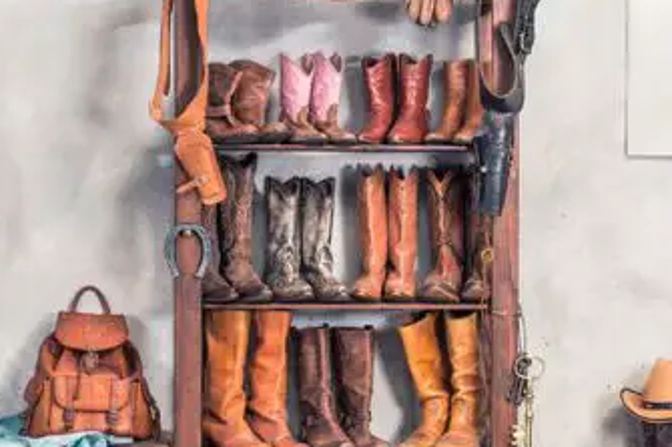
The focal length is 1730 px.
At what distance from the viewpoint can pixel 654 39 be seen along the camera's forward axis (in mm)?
5539

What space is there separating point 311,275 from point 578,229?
915mm

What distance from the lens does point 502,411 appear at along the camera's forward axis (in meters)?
5.06

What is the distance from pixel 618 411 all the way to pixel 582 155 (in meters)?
0.83

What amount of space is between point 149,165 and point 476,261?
3.54ft

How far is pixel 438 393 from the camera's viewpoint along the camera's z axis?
17.4ft

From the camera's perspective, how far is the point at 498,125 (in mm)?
4965

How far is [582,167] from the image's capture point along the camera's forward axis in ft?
18.2

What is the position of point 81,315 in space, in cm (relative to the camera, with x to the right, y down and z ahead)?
(-76, 27, 515)

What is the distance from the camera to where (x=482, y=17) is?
5.33 meters

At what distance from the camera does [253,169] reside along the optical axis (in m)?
5.26

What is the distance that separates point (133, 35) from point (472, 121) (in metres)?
1.12

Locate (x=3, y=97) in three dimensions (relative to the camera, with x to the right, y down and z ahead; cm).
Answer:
(-105, -40, 546)

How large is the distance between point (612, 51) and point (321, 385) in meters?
1.42

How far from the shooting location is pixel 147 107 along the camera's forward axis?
17.9 feet

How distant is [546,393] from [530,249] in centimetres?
46

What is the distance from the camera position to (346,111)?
5515 millimetres

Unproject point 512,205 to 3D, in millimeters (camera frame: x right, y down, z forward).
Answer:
(515, -53, 5059)
